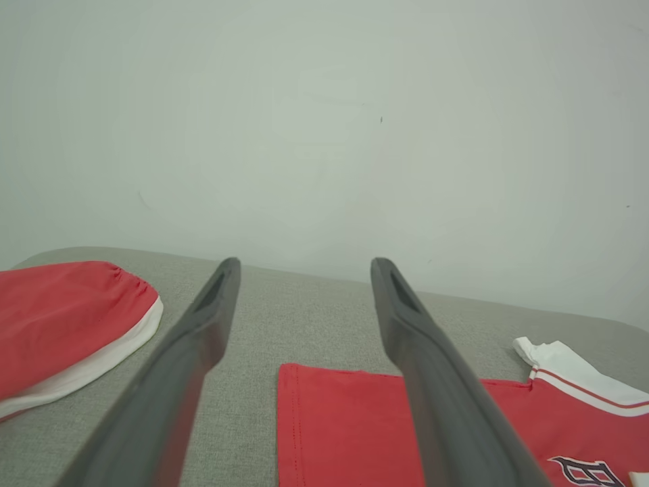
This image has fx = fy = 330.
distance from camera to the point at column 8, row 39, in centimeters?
45.5

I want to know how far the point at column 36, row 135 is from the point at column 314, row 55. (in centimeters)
49.3

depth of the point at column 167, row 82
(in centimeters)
50.8

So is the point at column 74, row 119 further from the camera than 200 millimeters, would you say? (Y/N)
Y

